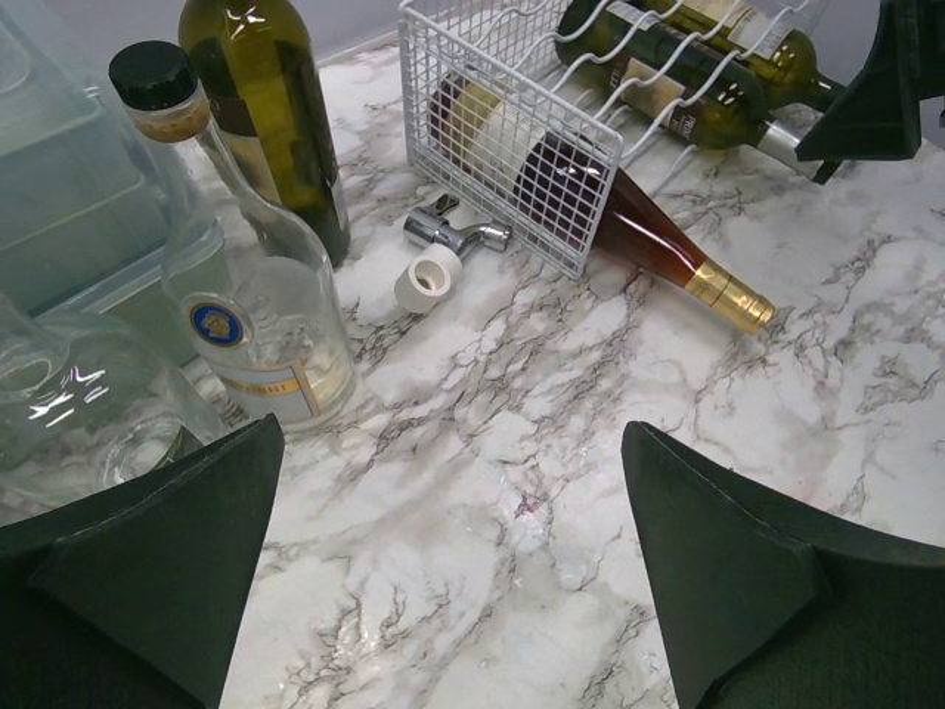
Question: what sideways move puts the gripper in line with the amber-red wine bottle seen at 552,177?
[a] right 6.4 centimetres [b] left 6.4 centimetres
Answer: a

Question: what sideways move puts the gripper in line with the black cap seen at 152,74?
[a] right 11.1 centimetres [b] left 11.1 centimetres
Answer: b

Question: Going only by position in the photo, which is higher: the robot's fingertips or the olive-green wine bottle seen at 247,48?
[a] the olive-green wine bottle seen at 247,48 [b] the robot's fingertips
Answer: a

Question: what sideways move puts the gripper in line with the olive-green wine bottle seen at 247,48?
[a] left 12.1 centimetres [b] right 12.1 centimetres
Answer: a

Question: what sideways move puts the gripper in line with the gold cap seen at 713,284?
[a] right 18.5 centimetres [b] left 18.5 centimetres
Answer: a

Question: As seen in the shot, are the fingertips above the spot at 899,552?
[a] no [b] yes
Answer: b

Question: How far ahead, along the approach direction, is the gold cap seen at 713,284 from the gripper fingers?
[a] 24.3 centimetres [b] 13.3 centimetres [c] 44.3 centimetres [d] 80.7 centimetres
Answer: a

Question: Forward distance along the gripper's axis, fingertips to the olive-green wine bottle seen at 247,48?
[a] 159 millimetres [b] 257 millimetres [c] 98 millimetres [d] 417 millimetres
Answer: b

